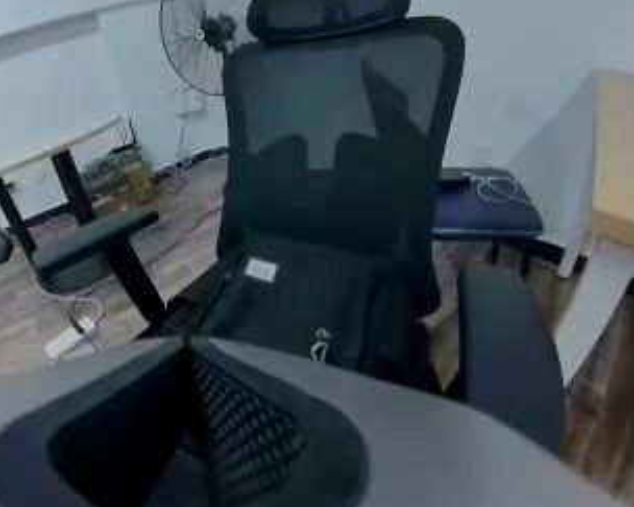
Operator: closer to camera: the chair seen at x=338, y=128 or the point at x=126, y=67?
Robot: Looks like the chair seen at x=338, y=128.
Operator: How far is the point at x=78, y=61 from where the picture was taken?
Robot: The camera is 1.52 metres from the point at x=78, y=61.
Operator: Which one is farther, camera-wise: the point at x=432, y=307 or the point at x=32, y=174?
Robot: The point at x=32, y=174 is deeper.
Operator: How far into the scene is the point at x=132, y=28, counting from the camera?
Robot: Close to 1.68 metres.
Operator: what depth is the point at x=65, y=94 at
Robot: It's 1.56 metres away.
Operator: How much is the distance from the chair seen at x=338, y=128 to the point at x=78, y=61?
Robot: ~2.23 metres
